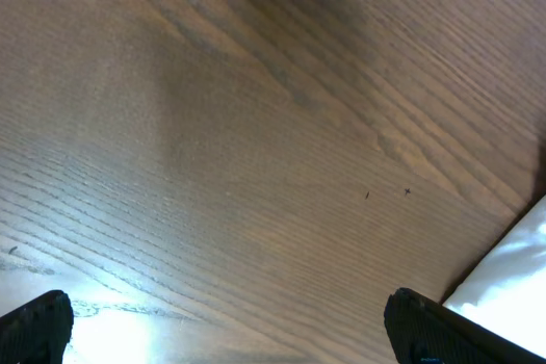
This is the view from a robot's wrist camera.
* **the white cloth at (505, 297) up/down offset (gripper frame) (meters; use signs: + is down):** 0.134
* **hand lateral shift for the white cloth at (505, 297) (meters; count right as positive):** 0.232
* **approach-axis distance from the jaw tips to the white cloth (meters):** 0.142
